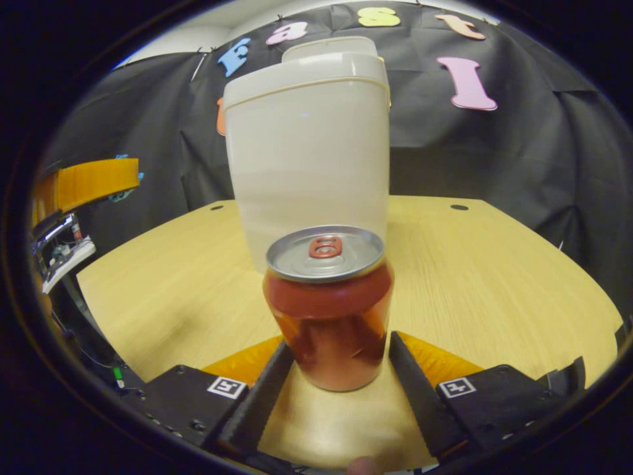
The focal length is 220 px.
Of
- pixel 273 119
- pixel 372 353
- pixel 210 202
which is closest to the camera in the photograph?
pixel 372 353

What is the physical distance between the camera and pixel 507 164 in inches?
17.58

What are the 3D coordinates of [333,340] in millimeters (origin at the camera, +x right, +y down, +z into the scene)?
(7, 55, 88)

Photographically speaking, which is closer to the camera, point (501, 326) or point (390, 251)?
point (501, 326)

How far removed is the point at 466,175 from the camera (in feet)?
1.799

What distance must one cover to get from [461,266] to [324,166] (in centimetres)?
23.9

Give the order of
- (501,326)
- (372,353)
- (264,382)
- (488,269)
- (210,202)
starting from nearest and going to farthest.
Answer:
(264,382) → (372,353) → (501,326) → (488,269) → (210,202)

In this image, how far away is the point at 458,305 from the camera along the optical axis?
177 mm

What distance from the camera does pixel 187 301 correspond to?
0.240 metres

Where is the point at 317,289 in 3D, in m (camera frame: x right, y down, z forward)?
(0.000, 0.025, 0.085)

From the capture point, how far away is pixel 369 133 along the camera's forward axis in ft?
0.605

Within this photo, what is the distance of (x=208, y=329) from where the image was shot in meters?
0.191

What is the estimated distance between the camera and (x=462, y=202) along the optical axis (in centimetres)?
54.6

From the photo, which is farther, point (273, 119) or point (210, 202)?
point (210, 202)

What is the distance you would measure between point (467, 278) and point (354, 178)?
20.2 cm

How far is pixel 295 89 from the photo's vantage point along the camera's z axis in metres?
0.169

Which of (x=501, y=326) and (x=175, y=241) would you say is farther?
(x=175, y=241)

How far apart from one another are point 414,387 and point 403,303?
0.142m

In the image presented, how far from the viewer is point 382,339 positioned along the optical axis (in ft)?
0.341

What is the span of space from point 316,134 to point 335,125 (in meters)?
0.022

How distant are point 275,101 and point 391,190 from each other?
1.931ft

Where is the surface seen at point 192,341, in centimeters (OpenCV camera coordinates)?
(-14.1, 12.3, 17.2)

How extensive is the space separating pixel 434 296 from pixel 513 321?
0.104 metres
